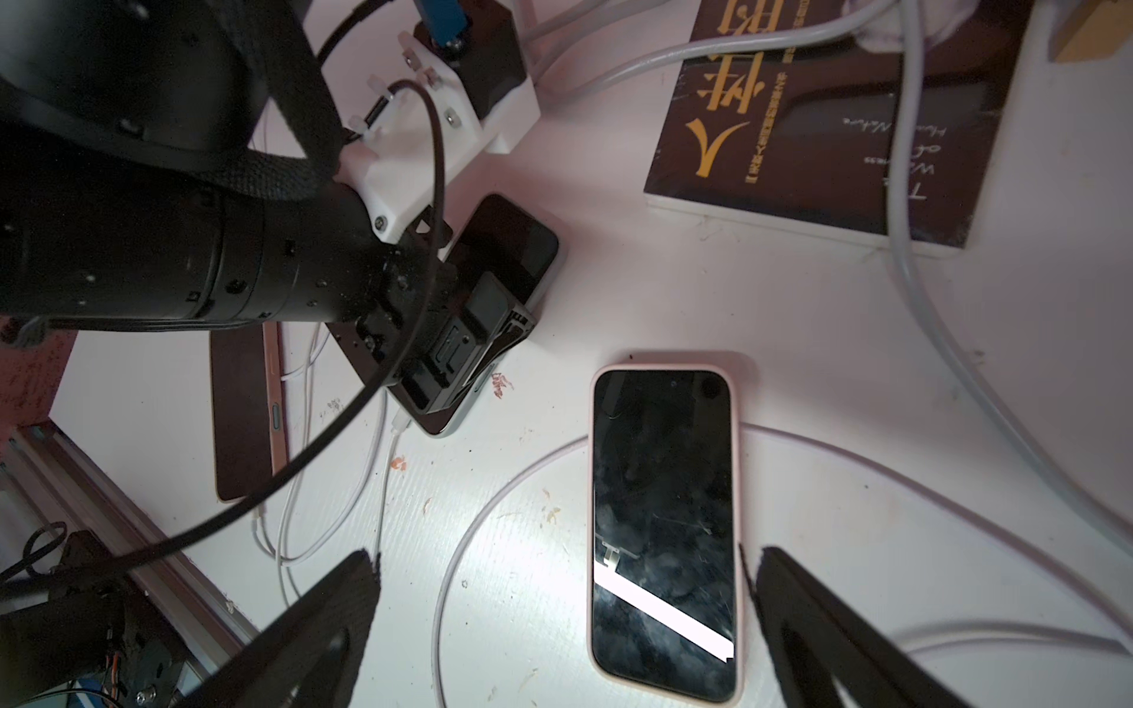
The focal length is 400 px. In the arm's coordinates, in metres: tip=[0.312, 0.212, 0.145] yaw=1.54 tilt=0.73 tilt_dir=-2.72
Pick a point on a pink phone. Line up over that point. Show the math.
Pink phone: at (666, 521)
Going straight down, the gripper lands at: (645, 494)
Error right in the image ≈ 0.009 m
Error up in the image ≈ -0.012 m
Image right, in the arm's axes = (cos(yaw), sin(yaw)) = (cos(1.54), sin(1.54)) = (0.031, 1.000)
Image up, in the arm's axes = (-sin(yaw), cos(yaw)) = (-1.000, 0.031)
Move = error right × image right + error up × image up = 0.009 × (0.031, 1.000) + (-0.012) × (-1.000, 0.031) = (0.012, 0.009) m
Target = tip + move = (0.312, 0.212) + (0.012, 0.009) = (0.324, 0.221) m
Distance to move = √(0.012² + 0.009²) = 0.015 m
Lined up before the move (within 0.02 m)? 0.015 < 0.02, so yes
